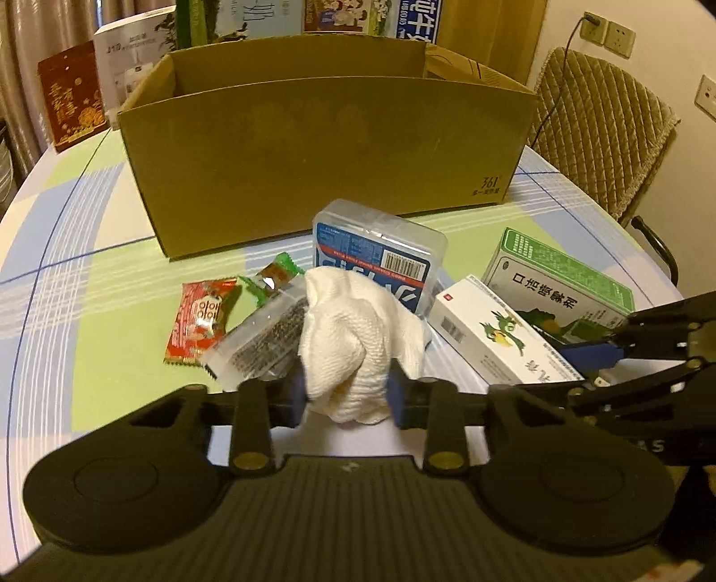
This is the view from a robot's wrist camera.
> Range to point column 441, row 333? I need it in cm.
22.0
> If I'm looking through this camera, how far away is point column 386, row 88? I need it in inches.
7.7
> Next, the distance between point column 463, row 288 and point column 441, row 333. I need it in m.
0.034
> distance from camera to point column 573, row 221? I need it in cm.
33.5
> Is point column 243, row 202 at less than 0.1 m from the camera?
no
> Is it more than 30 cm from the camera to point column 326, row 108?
no
